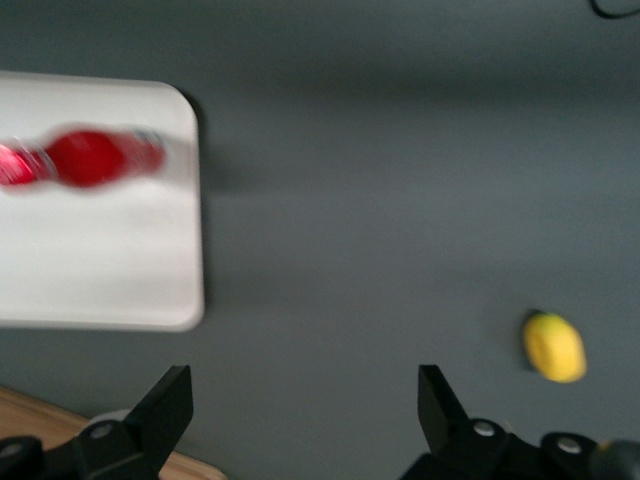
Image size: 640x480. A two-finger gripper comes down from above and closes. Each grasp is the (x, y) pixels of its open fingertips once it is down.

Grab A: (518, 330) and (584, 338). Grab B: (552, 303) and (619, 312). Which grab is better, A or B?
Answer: A

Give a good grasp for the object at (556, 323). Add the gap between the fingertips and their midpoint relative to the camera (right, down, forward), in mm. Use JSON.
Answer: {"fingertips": [[519, 359], [580, 329]], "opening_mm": 79, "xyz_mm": [270, 124, 458]}

